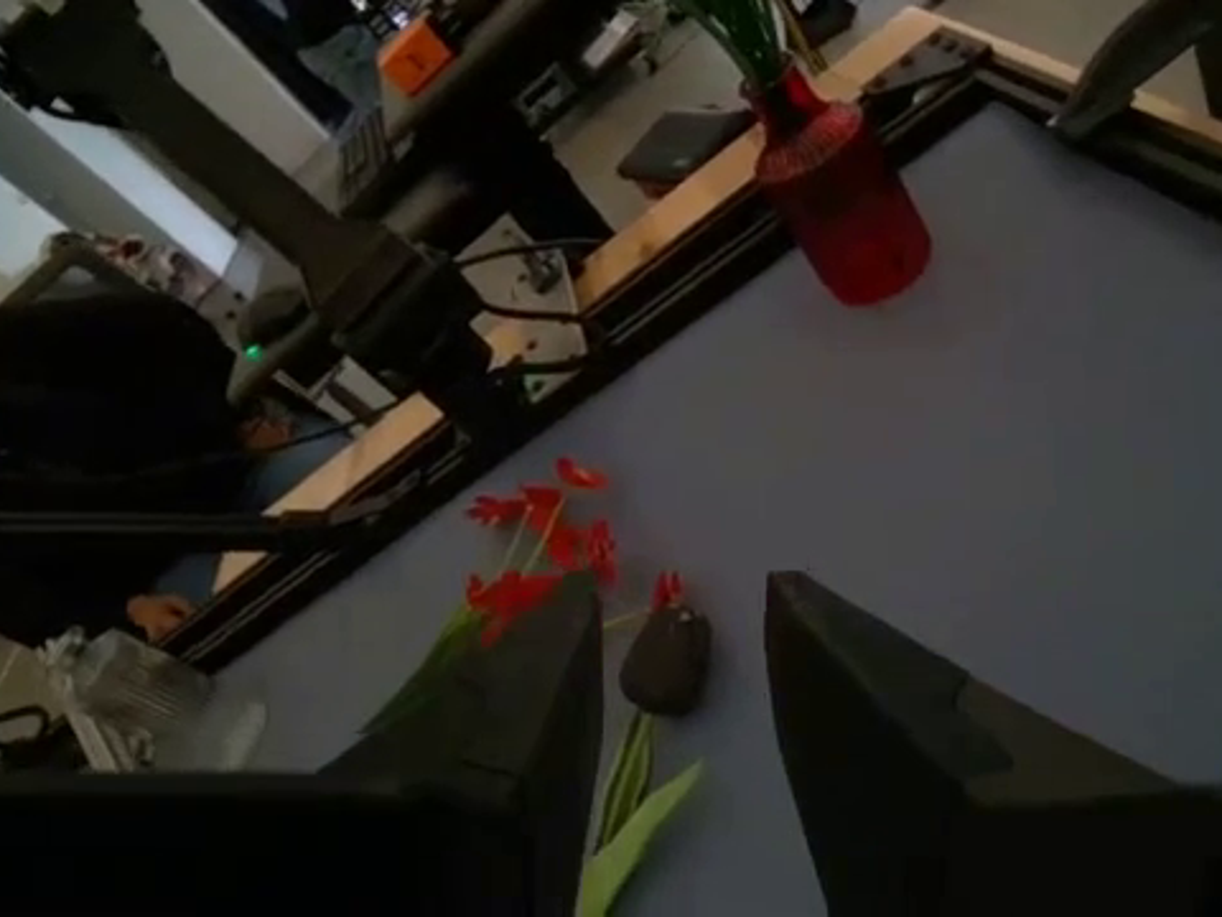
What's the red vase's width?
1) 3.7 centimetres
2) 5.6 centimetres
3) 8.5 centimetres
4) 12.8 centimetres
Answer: 2
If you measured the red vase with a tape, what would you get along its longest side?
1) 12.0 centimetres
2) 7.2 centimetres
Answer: 1
